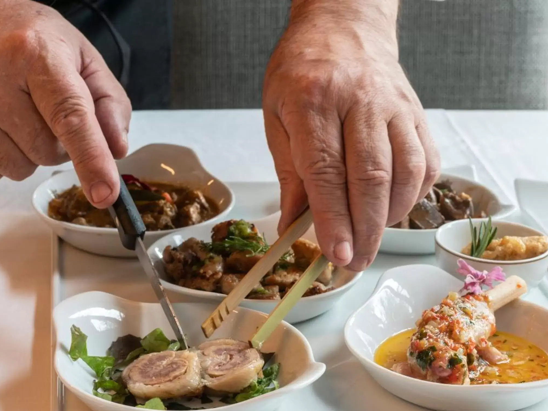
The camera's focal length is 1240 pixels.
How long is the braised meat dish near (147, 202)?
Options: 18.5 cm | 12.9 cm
12.9 cm
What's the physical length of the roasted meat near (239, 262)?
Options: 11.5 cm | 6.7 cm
11.5 cm
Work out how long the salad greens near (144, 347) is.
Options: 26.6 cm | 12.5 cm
12.5 cm
